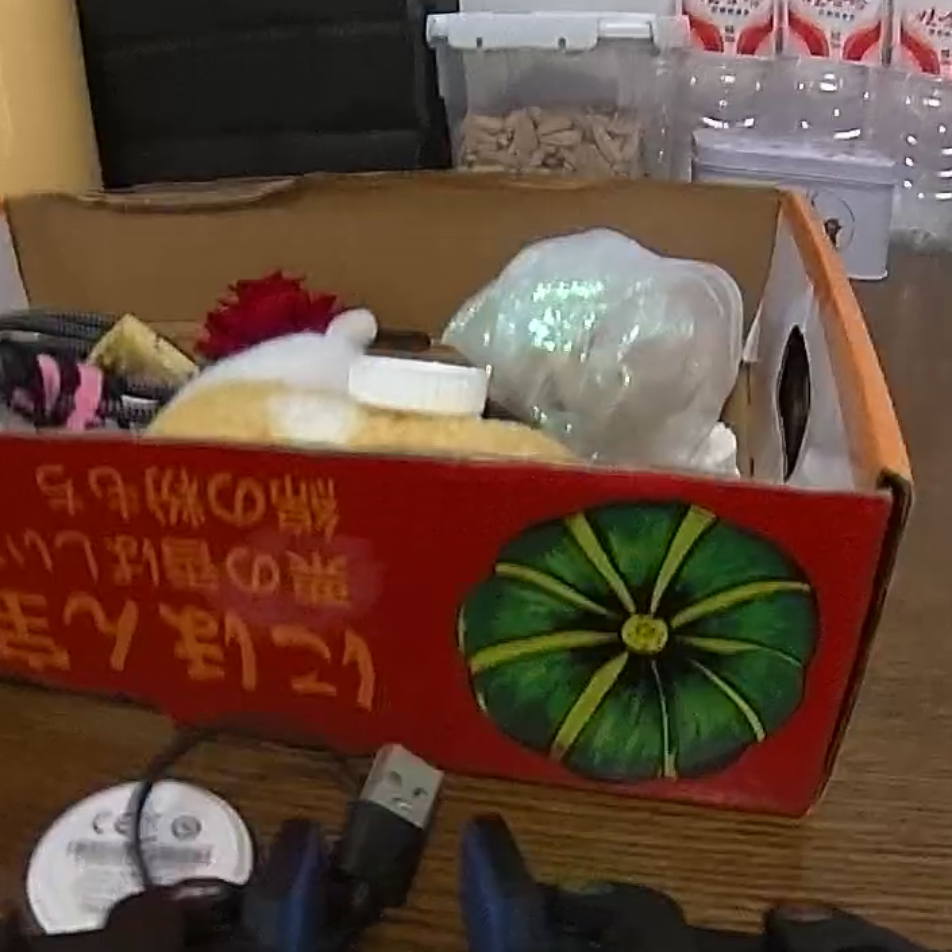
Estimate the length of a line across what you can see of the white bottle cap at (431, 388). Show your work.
Actual span ≈ 2.9 cm
Edges: (349, 378), (487, 395)
Span in pixels = sqrt((487 - 349)^2 + (395 - 378)^2) = 139 px
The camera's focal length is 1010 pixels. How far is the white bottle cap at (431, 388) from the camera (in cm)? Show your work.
Distance from the camera = focal length * actual span / span in pixels = 1010 * 2.9 / 139 = 21.1 cm
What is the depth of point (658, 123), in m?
0.462
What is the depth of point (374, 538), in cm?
16.1
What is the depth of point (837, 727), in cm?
16.0
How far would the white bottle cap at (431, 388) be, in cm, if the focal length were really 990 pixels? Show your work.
Distance from the camera = focal length * actual span / span in pixels = 990 * 2.9 / 139 = 20.7 cm
